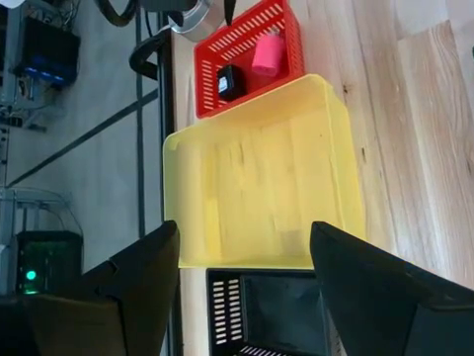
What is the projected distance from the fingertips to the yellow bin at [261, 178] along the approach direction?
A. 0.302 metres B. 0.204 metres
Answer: A.
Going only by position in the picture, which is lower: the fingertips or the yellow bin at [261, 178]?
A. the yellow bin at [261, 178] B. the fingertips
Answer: B.
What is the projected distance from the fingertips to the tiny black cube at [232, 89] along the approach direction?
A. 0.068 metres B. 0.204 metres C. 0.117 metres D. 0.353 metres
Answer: D.
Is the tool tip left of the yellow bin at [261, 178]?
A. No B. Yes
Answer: B.
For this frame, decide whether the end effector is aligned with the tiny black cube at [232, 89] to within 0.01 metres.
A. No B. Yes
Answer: A.
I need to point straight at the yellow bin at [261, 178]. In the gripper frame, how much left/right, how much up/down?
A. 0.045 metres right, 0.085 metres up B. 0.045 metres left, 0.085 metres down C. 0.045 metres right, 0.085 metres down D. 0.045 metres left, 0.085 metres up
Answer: C.
